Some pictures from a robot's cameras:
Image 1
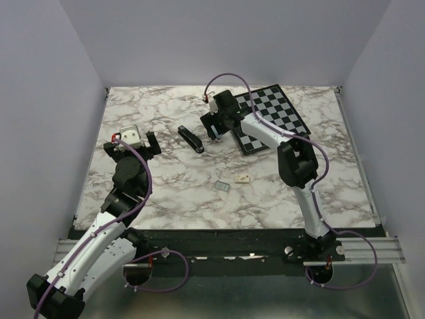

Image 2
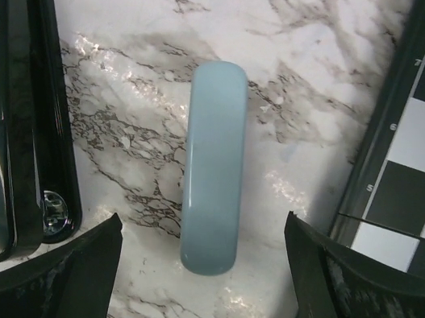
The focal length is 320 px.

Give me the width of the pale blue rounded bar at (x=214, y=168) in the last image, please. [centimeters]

2.7

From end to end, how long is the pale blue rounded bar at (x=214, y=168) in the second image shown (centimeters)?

10.2

